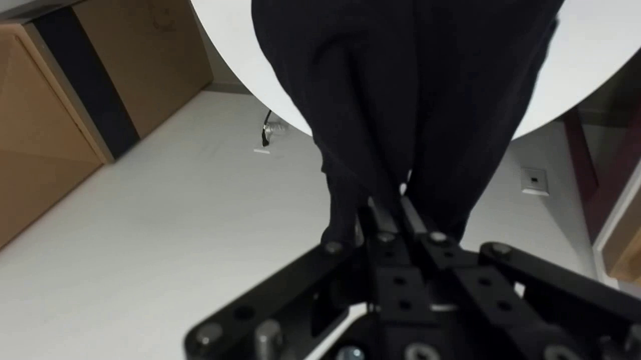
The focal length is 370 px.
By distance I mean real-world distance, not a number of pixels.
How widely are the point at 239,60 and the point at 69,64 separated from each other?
70.8 cm

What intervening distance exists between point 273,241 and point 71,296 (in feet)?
1.858

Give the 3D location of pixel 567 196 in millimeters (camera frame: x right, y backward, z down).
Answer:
(757, -1131, 47)

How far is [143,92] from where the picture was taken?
1528mm

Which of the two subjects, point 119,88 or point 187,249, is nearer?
point 187,249

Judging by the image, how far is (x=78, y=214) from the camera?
4.115ft

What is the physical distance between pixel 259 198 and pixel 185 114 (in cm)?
72.0

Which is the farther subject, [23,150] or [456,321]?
[23,150]

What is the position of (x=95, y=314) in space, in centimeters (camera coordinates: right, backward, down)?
(-59.2, -96.2, 34.8)

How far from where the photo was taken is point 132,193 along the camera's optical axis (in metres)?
1.313

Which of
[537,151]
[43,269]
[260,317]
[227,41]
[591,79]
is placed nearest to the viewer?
[260,317]

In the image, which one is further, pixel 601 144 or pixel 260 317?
pixel 601 144

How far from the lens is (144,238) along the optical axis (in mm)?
1148

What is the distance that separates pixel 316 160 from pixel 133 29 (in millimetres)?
886

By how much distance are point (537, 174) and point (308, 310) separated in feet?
4.359

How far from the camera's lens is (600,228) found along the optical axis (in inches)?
37.81

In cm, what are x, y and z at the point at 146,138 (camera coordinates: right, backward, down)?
(-74.7, -157.3, -18.6)

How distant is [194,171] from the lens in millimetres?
1378

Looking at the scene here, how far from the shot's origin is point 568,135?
1337mm

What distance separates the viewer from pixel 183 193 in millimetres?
1291

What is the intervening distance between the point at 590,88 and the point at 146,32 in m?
1.521

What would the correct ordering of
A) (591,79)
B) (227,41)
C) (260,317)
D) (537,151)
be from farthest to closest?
(537,151), (227,41), (591,79), (260,317)

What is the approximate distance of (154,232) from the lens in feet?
3.813
